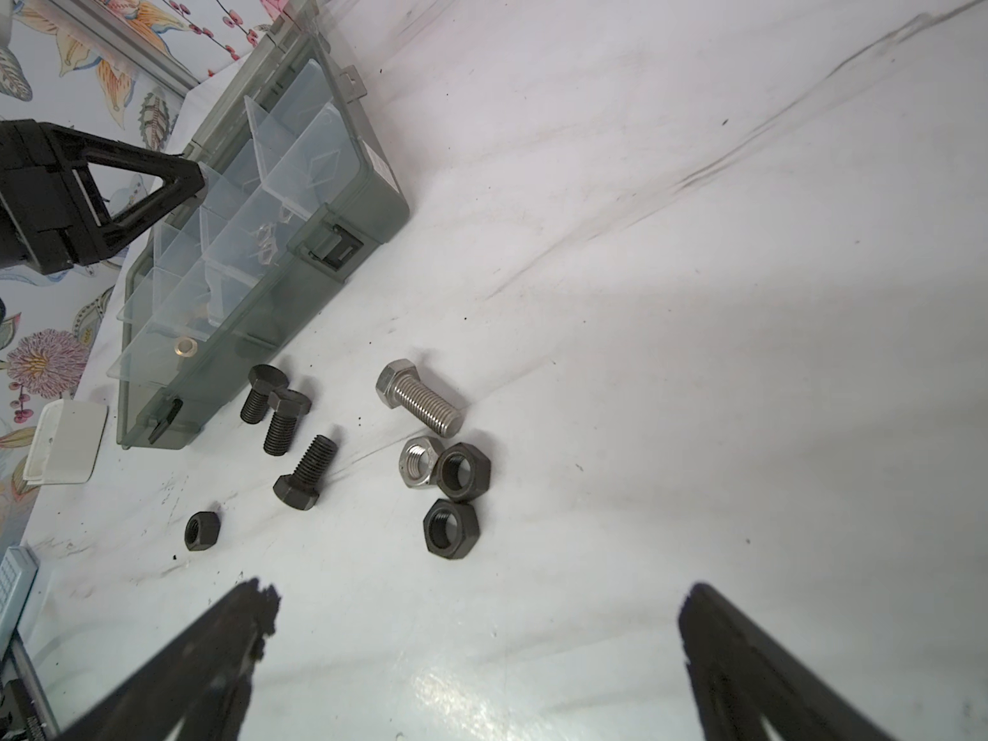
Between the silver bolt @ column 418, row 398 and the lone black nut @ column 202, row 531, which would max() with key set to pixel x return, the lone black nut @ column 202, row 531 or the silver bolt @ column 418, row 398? the silver bolt
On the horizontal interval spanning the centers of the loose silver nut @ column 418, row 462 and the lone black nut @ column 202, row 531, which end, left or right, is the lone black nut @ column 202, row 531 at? left
